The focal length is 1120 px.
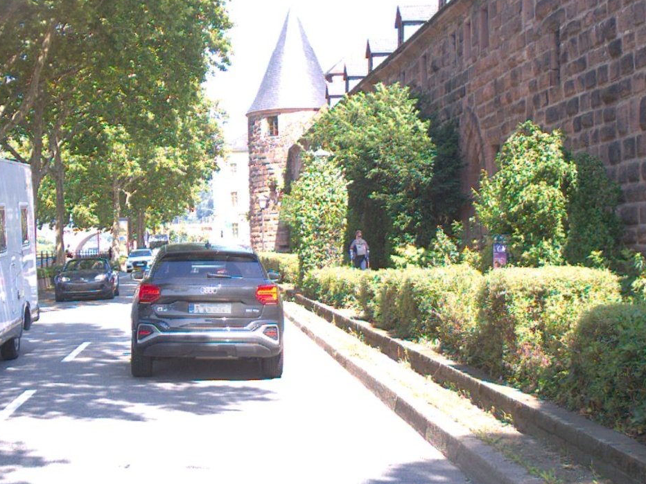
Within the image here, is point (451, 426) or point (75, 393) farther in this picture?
point (75, 393)

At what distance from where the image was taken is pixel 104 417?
32.7 feet

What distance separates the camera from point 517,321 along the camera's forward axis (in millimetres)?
9303

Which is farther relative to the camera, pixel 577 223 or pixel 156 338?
pixel 577 223

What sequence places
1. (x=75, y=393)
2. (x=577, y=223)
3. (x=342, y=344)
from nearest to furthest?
(x=75, y=393) < (x=342, y=344) < (x=577, y=223)

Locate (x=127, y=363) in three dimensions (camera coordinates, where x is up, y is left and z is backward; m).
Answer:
(-1.52, 2.56, -14.48)

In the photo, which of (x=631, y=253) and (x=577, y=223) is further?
(x=577, y=223)

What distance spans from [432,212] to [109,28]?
15453 millimetres

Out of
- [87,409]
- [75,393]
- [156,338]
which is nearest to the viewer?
[87,409]

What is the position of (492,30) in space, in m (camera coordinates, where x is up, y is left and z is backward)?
(5.87, -4.90, -33.17)

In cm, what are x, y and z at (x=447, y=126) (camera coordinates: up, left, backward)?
(360, -404, -3702)

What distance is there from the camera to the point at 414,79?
43.7 meters

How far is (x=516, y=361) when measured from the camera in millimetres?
9291

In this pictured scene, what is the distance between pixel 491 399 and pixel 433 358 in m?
2.33

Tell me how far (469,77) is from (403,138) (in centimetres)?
277

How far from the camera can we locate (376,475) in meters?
7.69

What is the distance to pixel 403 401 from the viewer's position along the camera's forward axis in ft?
34.1

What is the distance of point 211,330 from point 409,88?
33.5 meters

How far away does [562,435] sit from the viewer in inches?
298

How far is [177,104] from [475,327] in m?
50.1

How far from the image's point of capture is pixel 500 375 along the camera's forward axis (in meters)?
9.88

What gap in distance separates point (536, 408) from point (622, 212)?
54.4ft

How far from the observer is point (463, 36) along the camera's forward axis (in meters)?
36.7
